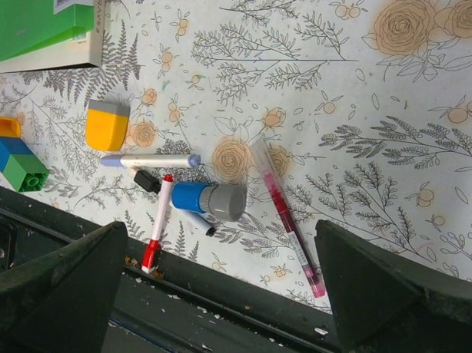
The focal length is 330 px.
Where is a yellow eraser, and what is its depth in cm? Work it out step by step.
Pixel: (107, 120)
Opposite edges: (102, 149), (110, 102)
Apparent span = sqrt((110 - 102)^2 + (149 - 102)^2) = 48 px
Actual span ≈ 5.0 cm
Depth = focal length * actual span / apparent span = 330 * 5.0 / 48 = 34.4 cm
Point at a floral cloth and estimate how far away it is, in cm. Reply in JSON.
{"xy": [387, 90], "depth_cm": 25.3}
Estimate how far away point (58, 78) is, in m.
0.411
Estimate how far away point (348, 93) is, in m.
0.265
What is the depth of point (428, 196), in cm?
24.4
